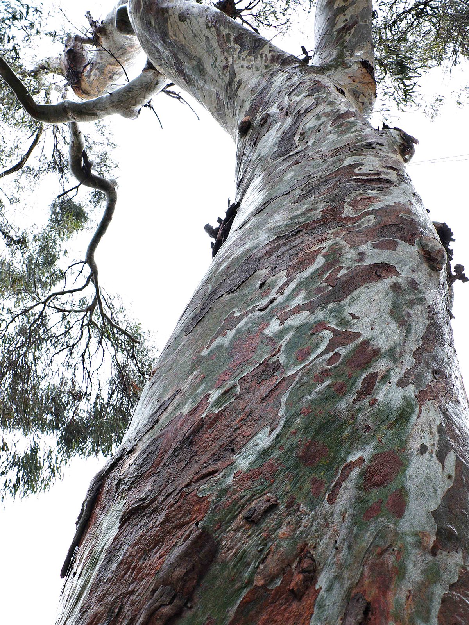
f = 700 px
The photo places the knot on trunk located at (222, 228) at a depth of 2.17 m.
